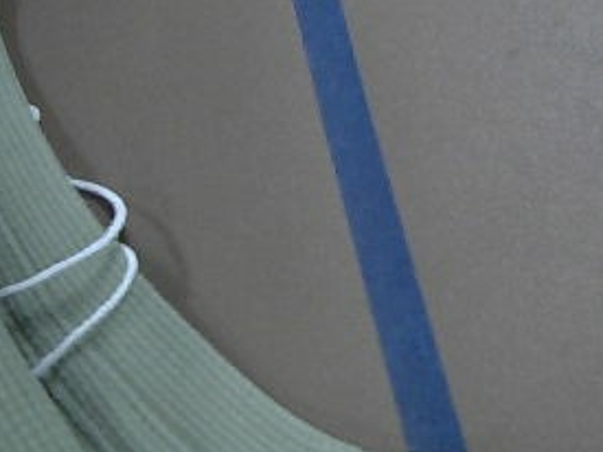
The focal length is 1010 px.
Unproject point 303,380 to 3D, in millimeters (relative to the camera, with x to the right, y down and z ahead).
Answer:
(1, 29, 188)

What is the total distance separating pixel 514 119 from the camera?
0.203 metres

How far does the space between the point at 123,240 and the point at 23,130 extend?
1.38 inches

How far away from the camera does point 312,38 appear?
0.221m

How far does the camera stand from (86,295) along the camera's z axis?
0.204 m

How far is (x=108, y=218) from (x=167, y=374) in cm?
3.8

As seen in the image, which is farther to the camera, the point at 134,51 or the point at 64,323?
the point at 134,51

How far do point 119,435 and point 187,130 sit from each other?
6.5 centimetres

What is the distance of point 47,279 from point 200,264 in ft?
0.100

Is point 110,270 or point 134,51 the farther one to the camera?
point 134,51

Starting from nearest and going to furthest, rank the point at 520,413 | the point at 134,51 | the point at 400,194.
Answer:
1. the point at 520,413
2. the point at 400,194
3. the point at 134,51

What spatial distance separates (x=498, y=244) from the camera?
0.192 metres

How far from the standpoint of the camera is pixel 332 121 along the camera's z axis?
211mm

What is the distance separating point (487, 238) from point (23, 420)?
0.090 metres

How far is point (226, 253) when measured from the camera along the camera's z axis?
0.203 m

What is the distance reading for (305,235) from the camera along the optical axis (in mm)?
201

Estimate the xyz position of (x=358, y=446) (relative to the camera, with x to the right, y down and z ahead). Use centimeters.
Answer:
(1.0, 3.9, 18.1)

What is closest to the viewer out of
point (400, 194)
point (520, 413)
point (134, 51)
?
point (520, 413)

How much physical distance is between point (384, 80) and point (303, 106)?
1.8 centimetres

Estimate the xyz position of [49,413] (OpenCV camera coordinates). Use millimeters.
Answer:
(-44, 33, 185)

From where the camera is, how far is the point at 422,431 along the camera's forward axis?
180 millimetres

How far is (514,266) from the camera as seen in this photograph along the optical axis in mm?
189

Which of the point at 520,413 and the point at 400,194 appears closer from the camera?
the point at 520,413
